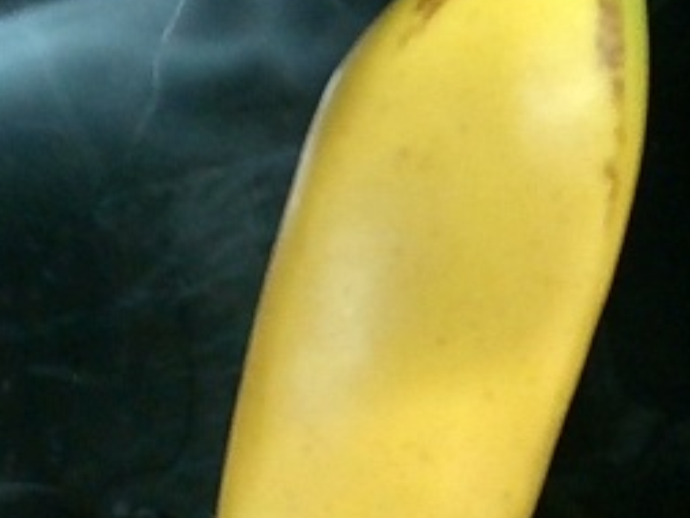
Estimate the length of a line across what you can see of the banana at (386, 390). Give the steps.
Actual size ~ 3.6 cm
Opposite edges: (245, 353), (556, 435)
Size in the image = sqrt((556 - 245)**2 + (435 - 353)**2) = 322 px
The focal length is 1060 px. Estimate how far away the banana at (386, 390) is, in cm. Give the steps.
Distance from the camera = focal length * actual size / size in the image = 1060 * 3.6 / 322 = 11.9 cm
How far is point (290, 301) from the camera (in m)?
0.113
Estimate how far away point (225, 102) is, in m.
0.188
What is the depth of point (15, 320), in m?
0.205
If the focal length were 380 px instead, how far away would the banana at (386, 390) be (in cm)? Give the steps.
Distance from the camera = focal length * actual size / size in the image = 380 * 3.6 / 322 = 4.2 cm
